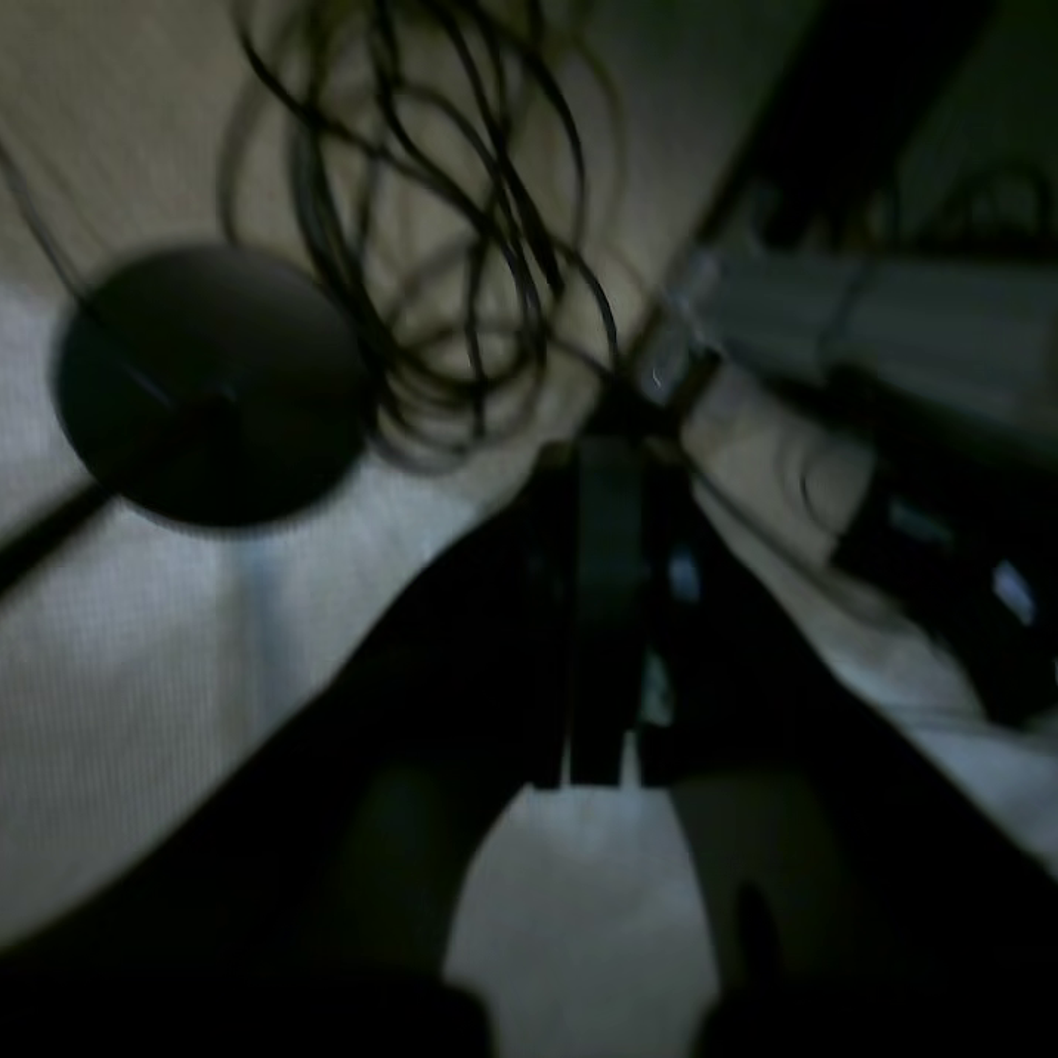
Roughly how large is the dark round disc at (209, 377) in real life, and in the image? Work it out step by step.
True size ~ 23.9 cm
Opposite edges: (209, 243), (209, 526)
Size in pixels = 526 - 243 = 283 px
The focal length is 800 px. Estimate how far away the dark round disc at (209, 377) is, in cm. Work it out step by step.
Depth = focal length * true size / size in pixels = 800 * 23.9 / 283 = 67.6 cm
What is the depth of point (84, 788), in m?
0.791
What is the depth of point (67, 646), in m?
0.742
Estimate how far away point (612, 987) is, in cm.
104.4
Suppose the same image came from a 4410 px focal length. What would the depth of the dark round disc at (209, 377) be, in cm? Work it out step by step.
Depth = focal length * true size / size in pixels = 4410 * 23.9 / 283 = 372.4 cm
